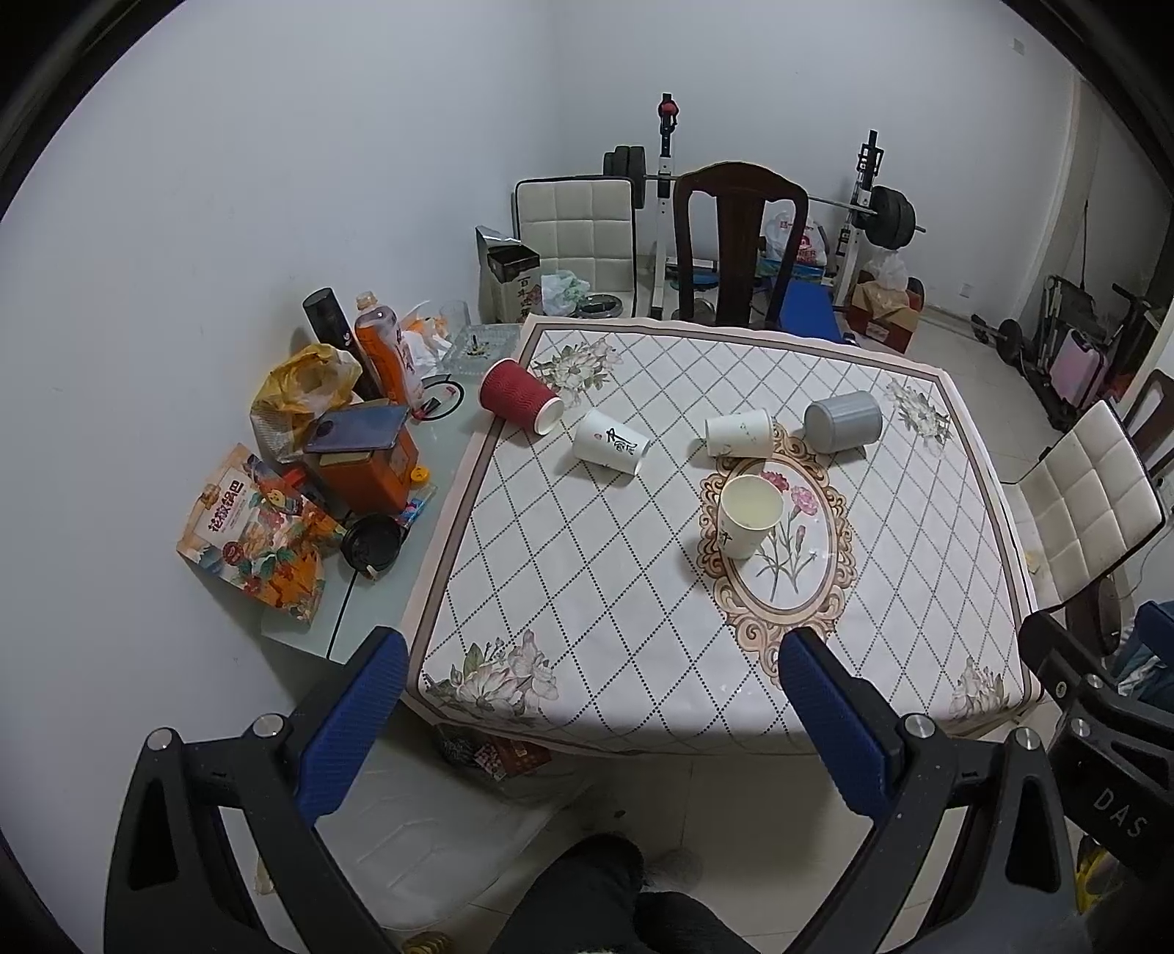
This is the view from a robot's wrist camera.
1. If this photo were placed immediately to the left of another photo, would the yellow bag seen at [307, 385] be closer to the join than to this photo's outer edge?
no
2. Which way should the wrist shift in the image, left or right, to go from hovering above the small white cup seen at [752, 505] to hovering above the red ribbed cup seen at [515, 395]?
left
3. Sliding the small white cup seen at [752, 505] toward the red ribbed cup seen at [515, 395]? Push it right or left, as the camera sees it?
left
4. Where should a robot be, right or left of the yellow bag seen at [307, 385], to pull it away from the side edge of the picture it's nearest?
right
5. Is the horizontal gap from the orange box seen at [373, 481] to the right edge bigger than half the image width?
yes
